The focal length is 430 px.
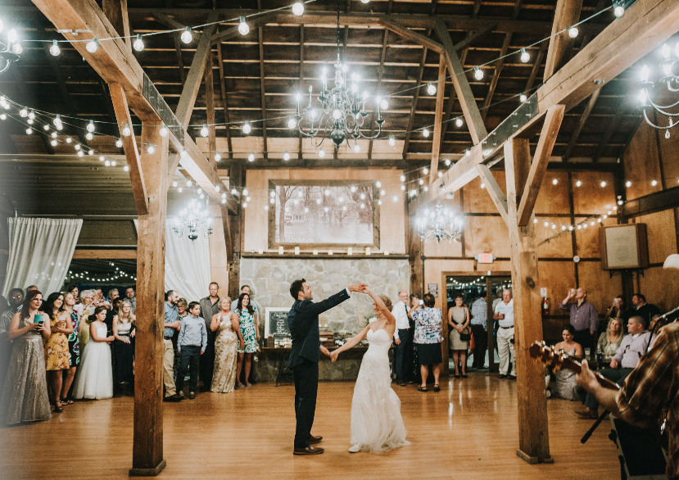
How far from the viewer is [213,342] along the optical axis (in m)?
7.41

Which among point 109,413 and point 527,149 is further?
point 109,413

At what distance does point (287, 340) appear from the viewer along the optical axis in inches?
317

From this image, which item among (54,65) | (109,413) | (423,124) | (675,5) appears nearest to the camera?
(675,5)

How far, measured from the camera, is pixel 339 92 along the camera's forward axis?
4051 mm

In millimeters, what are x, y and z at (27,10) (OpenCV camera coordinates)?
(-4740, -3489, 6586)

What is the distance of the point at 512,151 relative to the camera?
15.1 ft

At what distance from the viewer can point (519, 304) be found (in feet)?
14.0

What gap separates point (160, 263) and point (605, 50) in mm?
4068

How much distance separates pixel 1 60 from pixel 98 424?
13.1 feet

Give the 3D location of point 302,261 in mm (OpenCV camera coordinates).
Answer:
(-758, 446, 8914)

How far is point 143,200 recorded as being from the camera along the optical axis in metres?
3.97

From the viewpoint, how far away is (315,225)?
29.6 ft

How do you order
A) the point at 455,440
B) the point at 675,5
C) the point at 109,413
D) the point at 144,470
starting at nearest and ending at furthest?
the point at 675,5 → the point at 144,470 → the point at 455,440 → the point at 109,413

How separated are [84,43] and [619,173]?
1027cm

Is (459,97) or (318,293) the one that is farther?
(318,293)

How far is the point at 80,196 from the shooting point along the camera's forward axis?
8.94m

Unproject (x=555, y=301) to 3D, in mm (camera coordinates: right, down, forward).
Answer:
(4515, 1274, 9055)

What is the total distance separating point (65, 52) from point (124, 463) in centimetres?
654

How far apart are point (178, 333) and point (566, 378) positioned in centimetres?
603

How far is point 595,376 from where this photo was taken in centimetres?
178

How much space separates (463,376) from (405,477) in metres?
5.31

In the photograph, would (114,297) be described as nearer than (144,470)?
No
